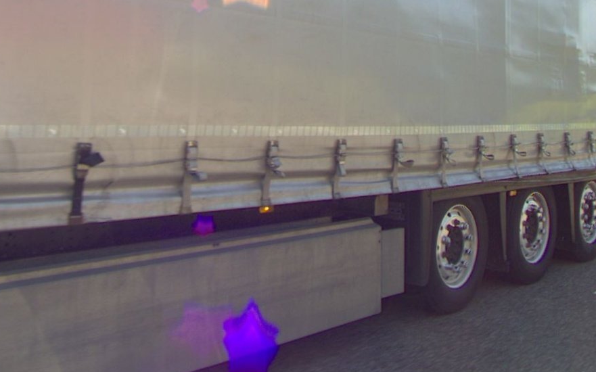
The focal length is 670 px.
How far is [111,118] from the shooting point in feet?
8.75

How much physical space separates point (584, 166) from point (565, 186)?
0.45m

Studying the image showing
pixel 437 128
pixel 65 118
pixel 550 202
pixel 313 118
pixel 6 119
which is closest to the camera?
pixel 6 119

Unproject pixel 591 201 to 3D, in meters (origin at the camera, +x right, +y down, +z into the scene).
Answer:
(2.76, 0.12, 6.99)

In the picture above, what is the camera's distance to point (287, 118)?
340 cm

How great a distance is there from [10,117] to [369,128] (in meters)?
2.18

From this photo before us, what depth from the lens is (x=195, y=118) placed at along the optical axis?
2.96m

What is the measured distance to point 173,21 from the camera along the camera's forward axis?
2901 mm

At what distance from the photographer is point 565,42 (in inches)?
245

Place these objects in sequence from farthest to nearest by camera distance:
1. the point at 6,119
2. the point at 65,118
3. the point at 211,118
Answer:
the point at 211,118, the point at 65,118, the point at 6,119

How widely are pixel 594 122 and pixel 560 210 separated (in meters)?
1.02

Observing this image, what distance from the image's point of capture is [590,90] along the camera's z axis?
667 centimetres

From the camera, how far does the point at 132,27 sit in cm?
289

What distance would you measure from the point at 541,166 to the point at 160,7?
401 cm

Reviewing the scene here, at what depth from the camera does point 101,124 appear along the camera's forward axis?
2580 mm

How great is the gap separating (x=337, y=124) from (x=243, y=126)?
25.9 inches

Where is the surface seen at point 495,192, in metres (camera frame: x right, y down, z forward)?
(1.63, 0.03, 6.02)

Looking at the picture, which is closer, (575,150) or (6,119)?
(6,119)

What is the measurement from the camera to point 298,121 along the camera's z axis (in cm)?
345

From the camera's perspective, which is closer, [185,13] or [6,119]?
[6,119]

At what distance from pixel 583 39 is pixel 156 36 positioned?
4948 mm

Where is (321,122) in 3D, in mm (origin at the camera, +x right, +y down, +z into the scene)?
(112, -319, 3557)
